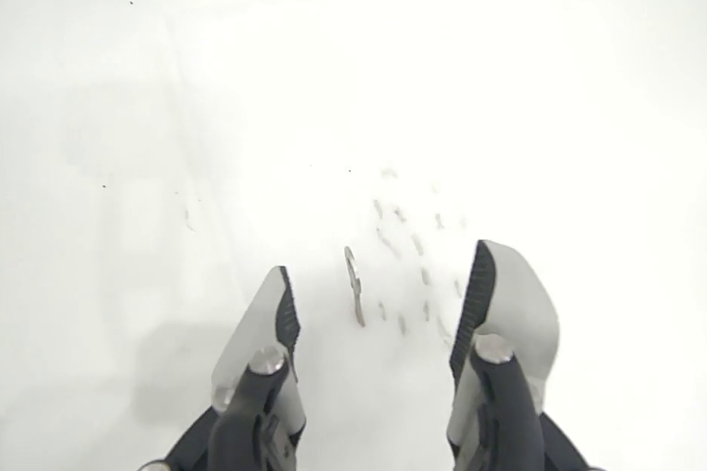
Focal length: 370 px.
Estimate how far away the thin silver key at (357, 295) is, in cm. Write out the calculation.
True size: about 3.3 cm
Endpoints: (349, 247), (363, 326)
Size in the image = sqrt((363 - 349)^2 + (326 - 247)^2) = 80 px
Distance from the camera = focal length * true size / size in the image = 370 * 3.3 / 80 = 15.3 cm
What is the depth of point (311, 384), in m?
0.140
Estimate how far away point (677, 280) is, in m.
0.180
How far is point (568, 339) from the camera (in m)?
0.162
